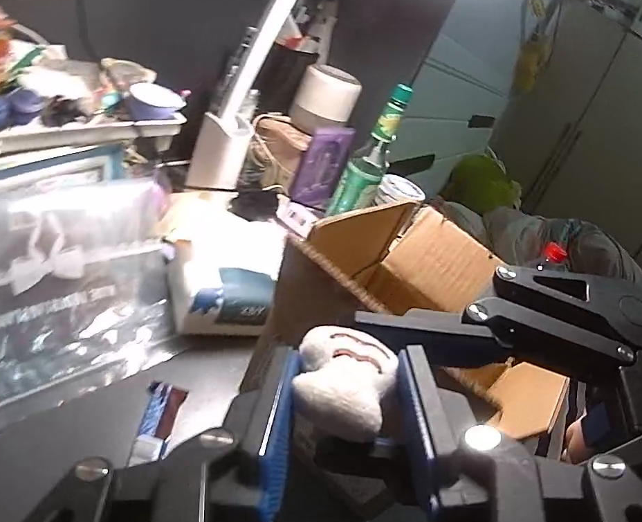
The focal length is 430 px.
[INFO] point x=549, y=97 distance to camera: 226.2 centimeters
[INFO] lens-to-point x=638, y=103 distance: 194.3 centimeters
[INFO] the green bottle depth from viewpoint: 52.2 centimeters
